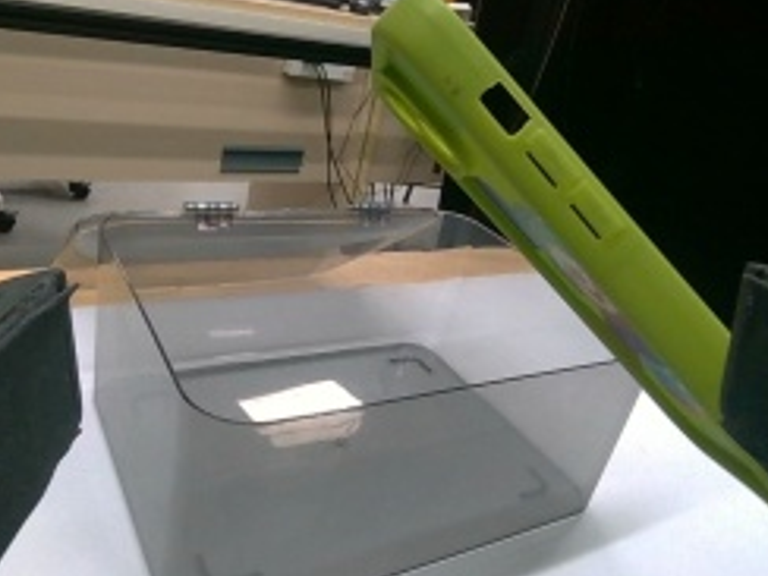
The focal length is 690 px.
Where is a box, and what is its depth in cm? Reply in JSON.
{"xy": [319, 432], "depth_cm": 22.6}
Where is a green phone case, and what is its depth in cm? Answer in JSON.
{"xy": [451, 92], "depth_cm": 14.5}
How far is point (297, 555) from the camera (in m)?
0.25
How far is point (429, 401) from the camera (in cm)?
24.5
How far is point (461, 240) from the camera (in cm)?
43.2
